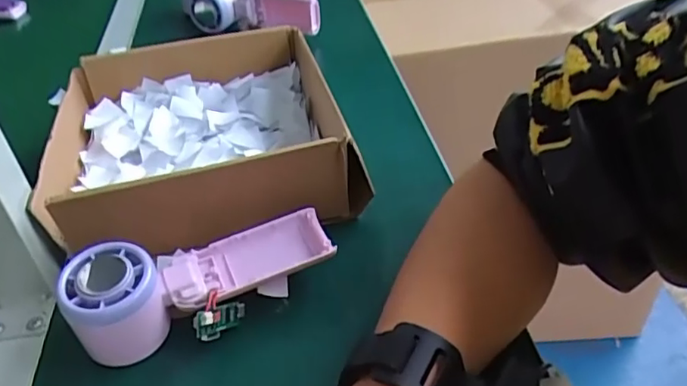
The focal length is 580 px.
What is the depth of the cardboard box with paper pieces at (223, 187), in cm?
47.5
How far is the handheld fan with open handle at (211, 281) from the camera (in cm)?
36.3
